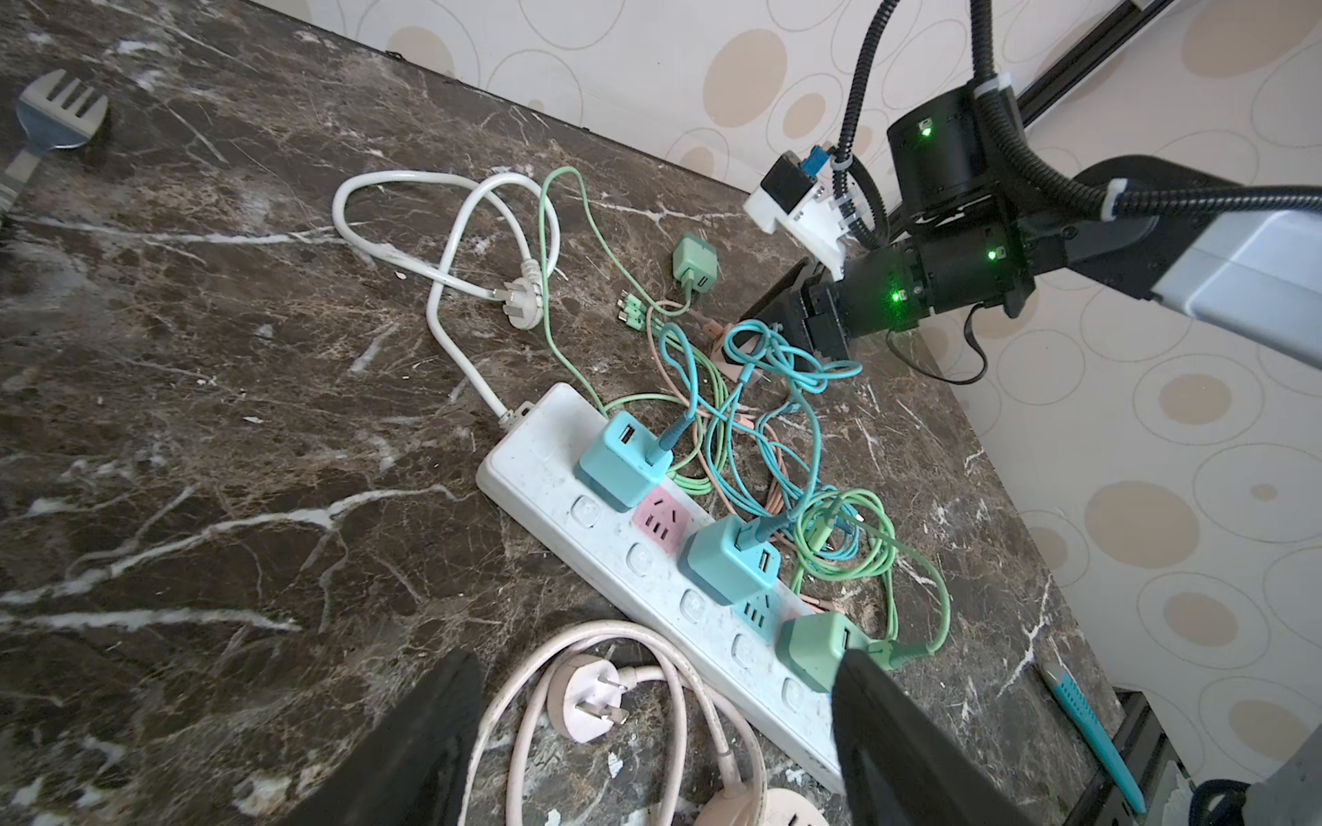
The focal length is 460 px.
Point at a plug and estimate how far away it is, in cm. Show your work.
Position in the image: (622, 466)
Edges: (598, 495), (650, 432)
Size in the image = √((650 − 598)² + (495 − 432)²) = 82 px
Actual size ≈ 4.7 cm
Distance from the camera = focal length × actual size ÷ size in the image = 460 × 4.7 ÷ 82 = 26.4 cm
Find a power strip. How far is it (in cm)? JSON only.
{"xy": [617, 555], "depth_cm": 26.4}
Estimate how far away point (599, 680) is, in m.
0.237
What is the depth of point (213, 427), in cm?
21.8
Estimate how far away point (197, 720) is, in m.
0.176
